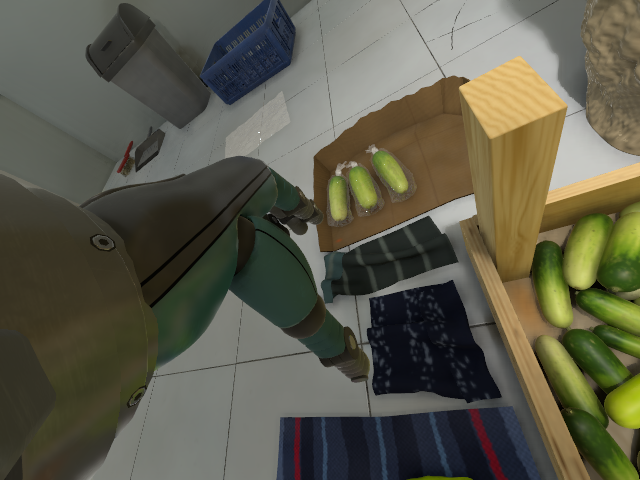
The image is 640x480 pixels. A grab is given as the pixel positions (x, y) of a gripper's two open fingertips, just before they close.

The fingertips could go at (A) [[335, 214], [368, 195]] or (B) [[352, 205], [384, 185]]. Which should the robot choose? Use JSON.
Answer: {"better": "B", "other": "finger_hits_object"}

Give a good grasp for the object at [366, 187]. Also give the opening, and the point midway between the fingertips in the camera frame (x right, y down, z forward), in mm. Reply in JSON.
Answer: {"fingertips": [[352, 197], [378, 182]], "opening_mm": 63, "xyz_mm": [98, -107, 564]}

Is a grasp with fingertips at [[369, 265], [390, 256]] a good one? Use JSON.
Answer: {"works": false, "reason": "too_narrow"}

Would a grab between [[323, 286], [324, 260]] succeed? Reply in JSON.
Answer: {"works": false, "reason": "finger_hits_object"}

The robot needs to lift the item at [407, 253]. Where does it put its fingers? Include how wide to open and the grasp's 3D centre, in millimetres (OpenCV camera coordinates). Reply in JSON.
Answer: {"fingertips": [[376, 251], [382, 271]], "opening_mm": 43, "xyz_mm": [111, 40, 488]}

